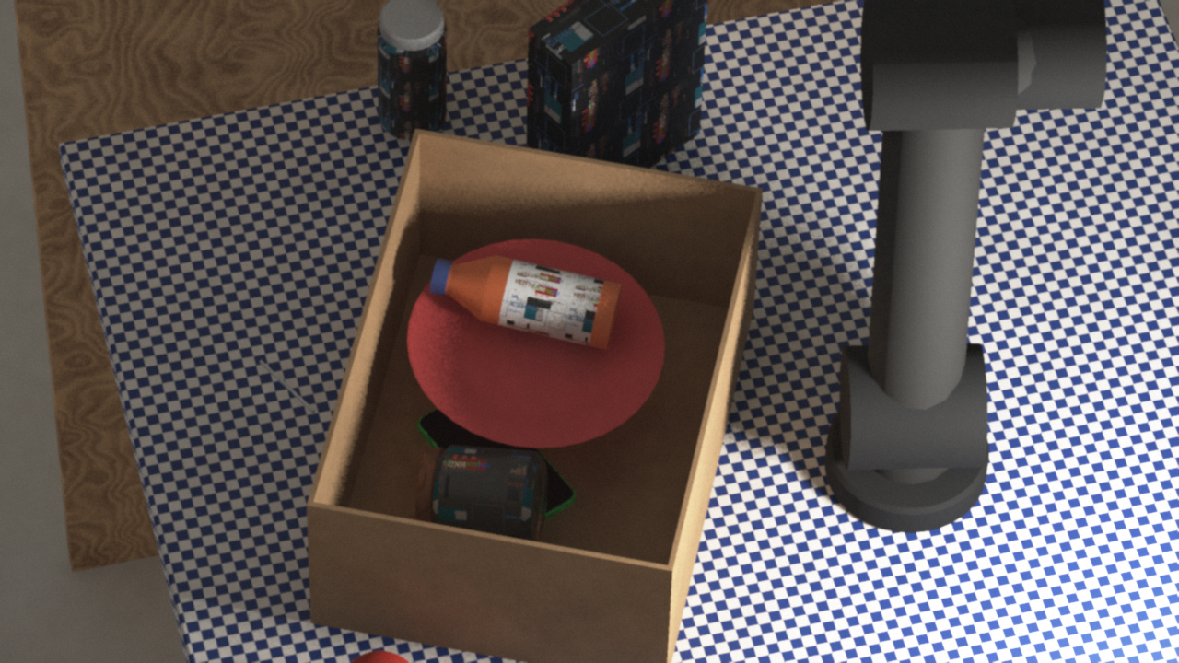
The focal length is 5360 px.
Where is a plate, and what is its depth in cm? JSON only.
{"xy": [536, 368], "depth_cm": 452.0}
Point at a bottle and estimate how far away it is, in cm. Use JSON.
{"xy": [532, 297], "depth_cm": 449.3}
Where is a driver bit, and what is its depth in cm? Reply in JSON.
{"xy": [286, 386], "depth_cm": 459.1}
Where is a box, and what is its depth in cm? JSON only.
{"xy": [616, 79], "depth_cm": 460.1}
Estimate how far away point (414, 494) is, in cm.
452.5
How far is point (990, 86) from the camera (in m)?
4.186
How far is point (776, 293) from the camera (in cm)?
466.7
